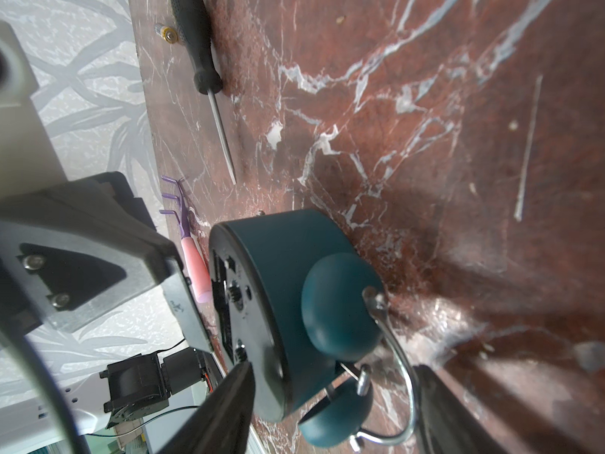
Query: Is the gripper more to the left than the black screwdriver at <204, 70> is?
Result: No.
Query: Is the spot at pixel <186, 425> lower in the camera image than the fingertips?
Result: Yes.
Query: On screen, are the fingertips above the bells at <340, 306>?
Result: No.
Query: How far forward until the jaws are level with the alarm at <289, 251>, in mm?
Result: Around 27 mm.
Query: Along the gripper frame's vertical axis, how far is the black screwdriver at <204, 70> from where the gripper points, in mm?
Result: 102 mm up.
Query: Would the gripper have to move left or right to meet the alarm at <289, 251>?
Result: Left.
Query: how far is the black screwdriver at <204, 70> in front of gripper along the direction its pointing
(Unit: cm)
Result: Around 17 cm.
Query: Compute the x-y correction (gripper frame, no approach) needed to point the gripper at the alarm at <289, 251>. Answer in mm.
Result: 17 mm left; 33 mm up.
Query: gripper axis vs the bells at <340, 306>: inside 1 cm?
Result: No.
